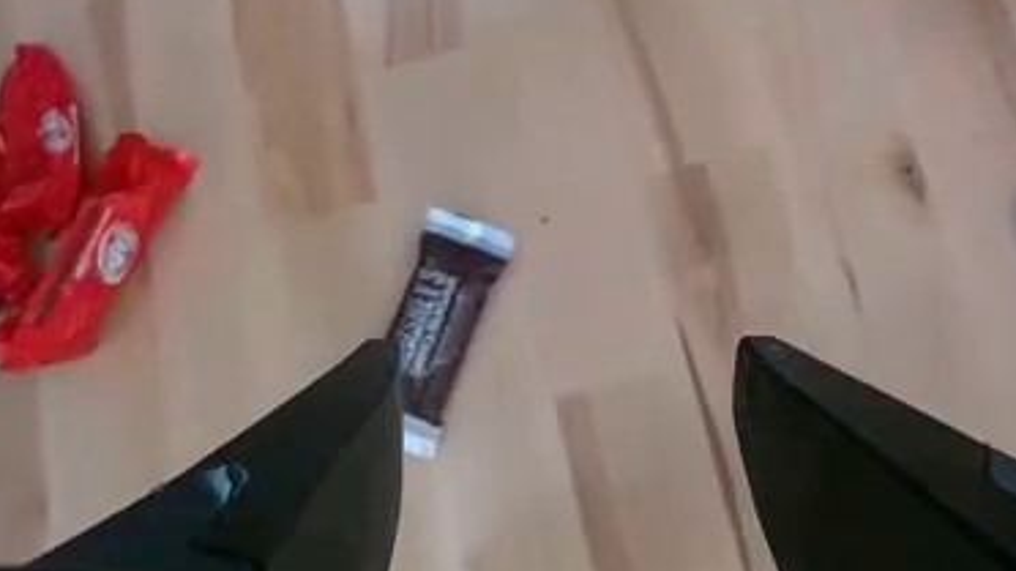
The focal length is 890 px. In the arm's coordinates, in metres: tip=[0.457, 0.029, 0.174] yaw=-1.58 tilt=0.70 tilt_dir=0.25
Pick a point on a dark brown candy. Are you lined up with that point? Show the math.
Dark brown candy: at (435, 329)
Going straight down, the gripper lands at: (668, 469)
Error right in the image ≈ -0.069 m
Error up in the image ≈ 0.042 m
Image right, in the arm's axes = (cos(yaw), sin(yaw)) = (cos(-1.58), sin(-1.58)) = (-0.009, -1.000)
Image up, in the arm's axes = (-sin(yaw), cos(yaw)) = (1.000, -0.009)
Move = error right × image right + error up × image up = -0.069 × (-0.009, -1.000) + 0.042 × (1.000, -0.009) = (0.043, 0.069) m
Goal = tip + move = (0.457, 0.029) + (0.043, 0.069) = (0.500, 0.098) m
Distance to move = √(0.043² + 0.069²) = 0.081 m
Lined up (within 0.02 m)? 0.081 ≥ 0.02, so no
